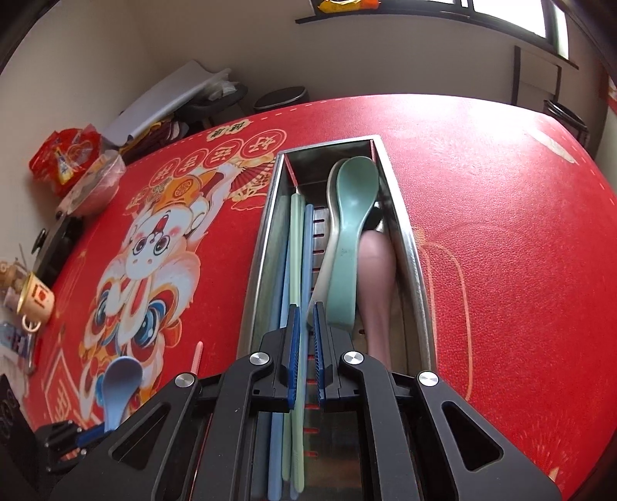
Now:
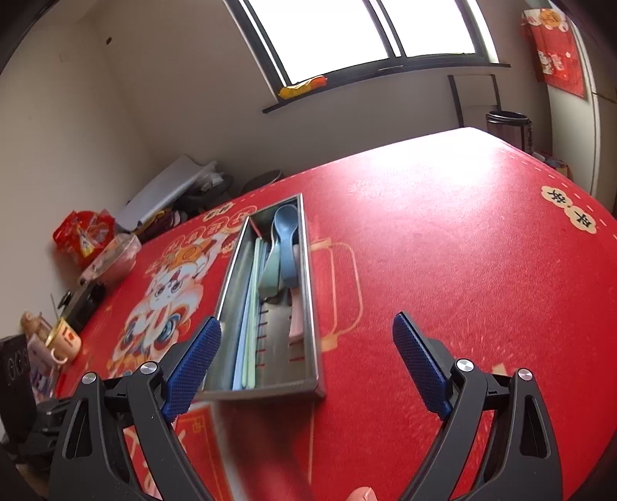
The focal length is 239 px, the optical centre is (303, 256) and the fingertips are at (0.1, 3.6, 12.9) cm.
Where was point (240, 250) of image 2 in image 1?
[273, 215]
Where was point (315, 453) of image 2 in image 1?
out of view
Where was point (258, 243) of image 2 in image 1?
[296, 202]
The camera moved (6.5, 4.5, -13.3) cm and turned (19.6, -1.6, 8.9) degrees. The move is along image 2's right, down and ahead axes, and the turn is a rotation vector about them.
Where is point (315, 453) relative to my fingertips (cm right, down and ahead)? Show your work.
Match in image 1: out of view, so can't triangulate
Depth by eye: about 12.0 cm
Right of the camera: about 0.8 cm
Down from the camera: about 13.2 cm
Offset = (right, down, depth) - fingertips = (0.8, 13.2, 12.0) - (0.1, 3.6, 12.9) = (0.7, 9.6, -0.9) cm
Would closing now pinch that exact spot? no
